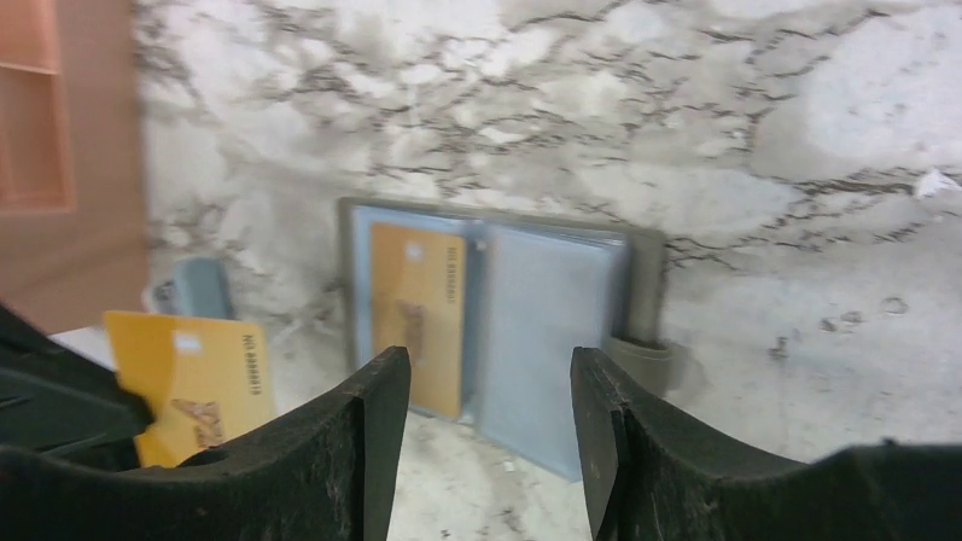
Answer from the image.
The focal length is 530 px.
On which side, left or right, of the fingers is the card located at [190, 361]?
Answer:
left
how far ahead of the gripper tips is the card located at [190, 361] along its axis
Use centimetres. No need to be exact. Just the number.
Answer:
2
